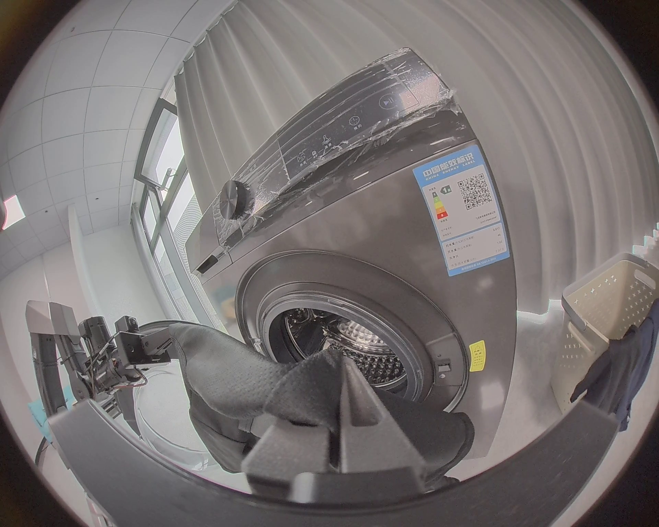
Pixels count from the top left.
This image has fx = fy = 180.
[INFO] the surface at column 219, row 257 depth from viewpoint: 303 mm
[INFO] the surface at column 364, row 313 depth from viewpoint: 219 mm
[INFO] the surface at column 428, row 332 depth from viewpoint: 191 mm
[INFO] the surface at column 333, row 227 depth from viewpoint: 191 mm
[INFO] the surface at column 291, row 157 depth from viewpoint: 179 mm
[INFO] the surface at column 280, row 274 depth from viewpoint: 264 mm
